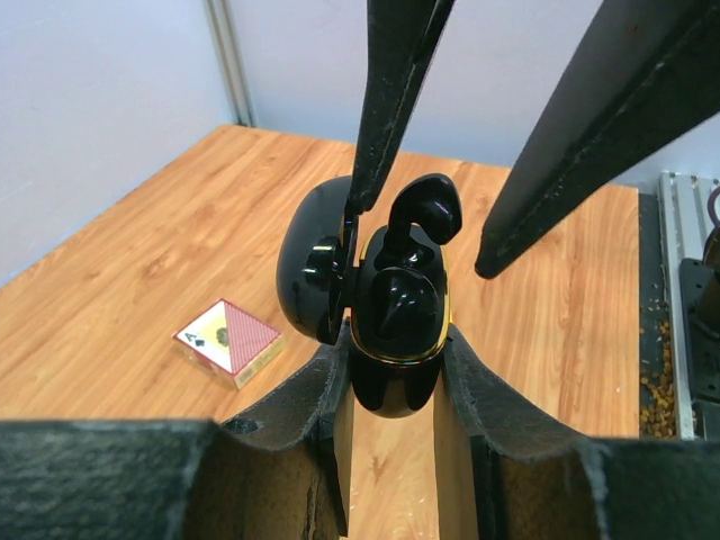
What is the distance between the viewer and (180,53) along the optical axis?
78.3 centimetres

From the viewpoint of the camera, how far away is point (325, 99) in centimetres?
85.4

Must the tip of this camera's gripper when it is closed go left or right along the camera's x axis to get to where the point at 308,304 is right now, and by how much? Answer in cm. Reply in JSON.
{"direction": "left", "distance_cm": 2.3}

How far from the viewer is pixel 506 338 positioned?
48.7 centimetres

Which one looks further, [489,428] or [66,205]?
[66,205]

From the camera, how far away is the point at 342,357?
0.112 metres

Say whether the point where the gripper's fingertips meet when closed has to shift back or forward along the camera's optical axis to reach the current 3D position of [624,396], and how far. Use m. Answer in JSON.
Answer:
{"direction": "forward", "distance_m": 0.275}

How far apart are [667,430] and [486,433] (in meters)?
0.439

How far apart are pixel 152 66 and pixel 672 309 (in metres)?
0.767

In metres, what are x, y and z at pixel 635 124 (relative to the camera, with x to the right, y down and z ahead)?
(0.046, -0.024, 0.077)

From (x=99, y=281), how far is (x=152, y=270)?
59 millimetres

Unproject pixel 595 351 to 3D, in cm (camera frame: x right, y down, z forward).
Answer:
(23.5, 8.2, 46.4)

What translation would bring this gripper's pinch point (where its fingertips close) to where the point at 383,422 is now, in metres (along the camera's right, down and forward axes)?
(0.009, 0.117, 0.281)

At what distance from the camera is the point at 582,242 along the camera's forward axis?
590mm

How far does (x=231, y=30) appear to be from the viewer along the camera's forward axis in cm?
83.6

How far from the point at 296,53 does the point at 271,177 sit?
23.0 cm

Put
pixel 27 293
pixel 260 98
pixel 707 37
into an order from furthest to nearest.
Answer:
pixel 260 98 → pixel 27 293 → pixel 707 37

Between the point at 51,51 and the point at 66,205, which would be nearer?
the point at 51,51

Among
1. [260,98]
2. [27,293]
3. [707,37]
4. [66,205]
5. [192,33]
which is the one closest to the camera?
[707,37]

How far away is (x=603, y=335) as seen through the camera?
18.81 inches

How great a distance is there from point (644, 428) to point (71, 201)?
0.722 m

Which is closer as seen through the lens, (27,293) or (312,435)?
(312,435)

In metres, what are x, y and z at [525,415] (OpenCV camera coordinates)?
(0.028, 0.025, 0.080)

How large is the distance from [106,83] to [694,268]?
30.72 inches

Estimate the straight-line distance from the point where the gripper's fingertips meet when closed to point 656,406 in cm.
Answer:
40.2

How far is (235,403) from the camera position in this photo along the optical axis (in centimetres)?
46.0

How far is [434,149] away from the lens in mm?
823
